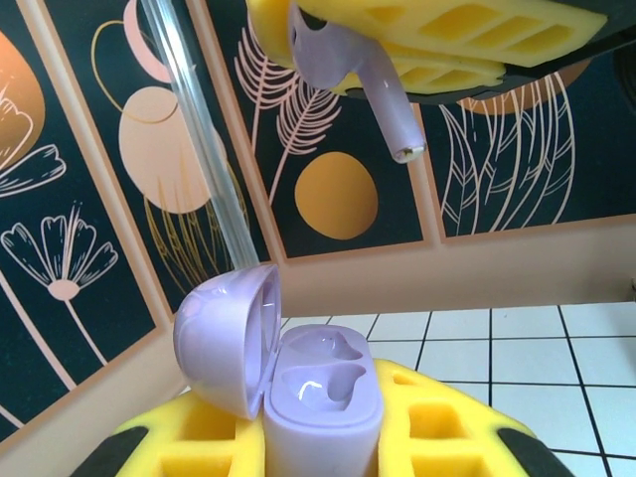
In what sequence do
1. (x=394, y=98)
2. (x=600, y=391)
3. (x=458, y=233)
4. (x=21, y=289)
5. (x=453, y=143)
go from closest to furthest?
(x=394, y=98) < (x=600, y=391) < (x=21, y=289) < (x=453, y=143) < (x=458, y=233)

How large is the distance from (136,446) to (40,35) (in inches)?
28.89

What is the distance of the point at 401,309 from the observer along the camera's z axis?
81.0 cm

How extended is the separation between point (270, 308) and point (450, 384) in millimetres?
505

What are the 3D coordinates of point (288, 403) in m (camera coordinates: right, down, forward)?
(-0.004, 0.026, 0.063)

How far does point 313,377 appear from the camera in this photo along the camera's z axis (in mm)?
71

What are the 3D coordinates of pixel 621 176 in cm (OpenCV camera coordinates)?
(46.5, -9.8, 59.2)

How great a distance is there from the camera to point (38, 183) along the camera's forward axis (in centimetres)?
55.3

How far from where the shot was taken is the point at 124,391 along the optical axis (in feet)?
2.06

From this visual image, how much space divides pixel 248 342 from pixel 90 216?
0.65m

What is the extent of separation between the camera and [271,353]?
0.260ft

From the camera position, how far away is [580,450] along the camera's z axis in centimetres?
38.3

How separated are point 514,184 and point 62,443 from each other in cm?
78.7

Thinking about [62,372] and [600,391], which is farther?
[62,372]

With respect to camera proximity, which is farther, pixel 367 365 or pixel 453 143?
pixel 453 143

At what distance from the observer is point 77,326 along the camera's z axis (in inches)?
22.61

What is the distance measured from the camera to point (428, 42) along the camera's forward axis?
6.9 centimetres

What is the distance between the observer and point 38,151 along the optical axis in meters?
0.56

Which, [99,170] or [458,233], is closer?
[99,170]

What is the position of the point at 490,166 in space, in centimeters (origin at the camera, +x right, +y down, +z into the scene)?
(29.4, -12.5, 66.1)

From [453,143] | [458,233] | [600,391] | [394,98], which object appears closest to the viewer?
[394,98]

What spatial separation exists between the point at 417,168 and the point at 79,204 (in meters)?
0.56

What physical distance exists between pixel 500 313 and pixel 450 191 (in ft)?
0.74
